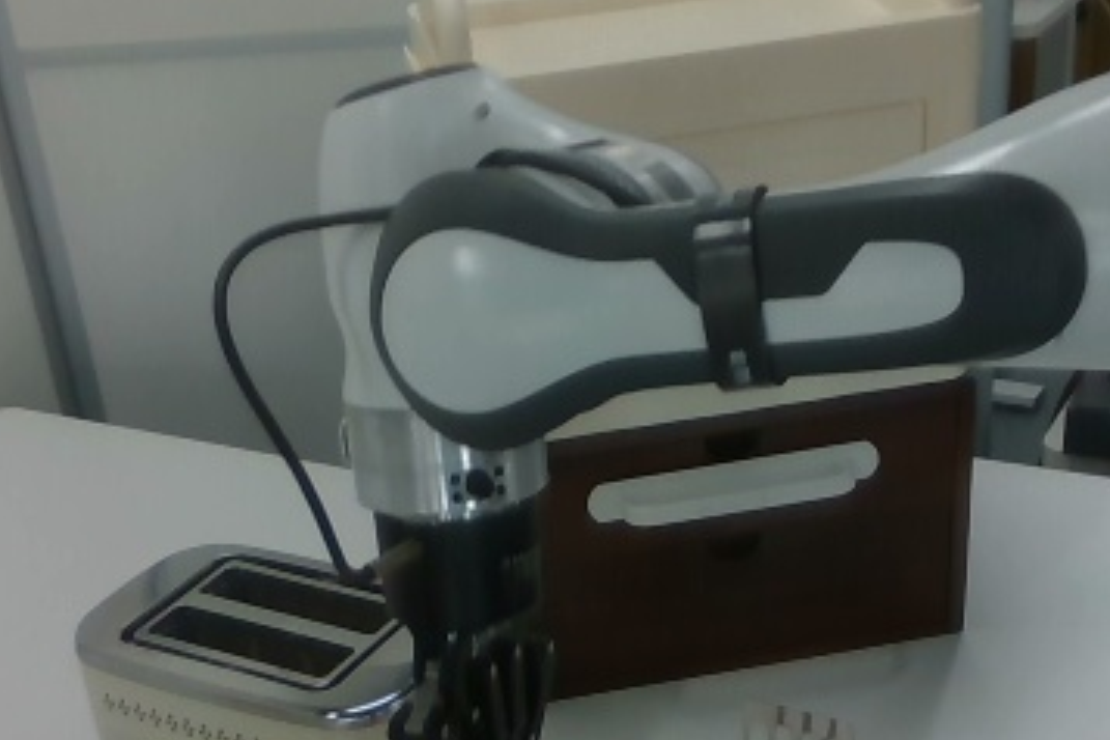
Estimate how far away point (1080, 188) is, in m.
0.61
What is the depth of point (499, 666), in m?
0.87
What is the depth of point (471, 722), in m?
0.87
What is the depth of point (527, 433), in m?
0.70
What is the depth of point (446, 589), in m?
0.83
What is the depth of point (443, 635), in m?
0.84
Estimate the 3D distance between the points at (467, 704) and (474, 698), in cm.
0.5
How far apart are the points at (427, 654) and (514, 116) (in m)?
0.24
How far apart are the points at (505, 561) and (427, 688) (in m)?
0.07
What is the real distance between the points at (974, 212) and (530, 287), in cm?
15.3
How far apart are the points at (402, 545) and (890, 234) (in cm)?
29.5
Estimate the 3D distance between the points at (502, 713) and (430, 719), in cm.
4.9
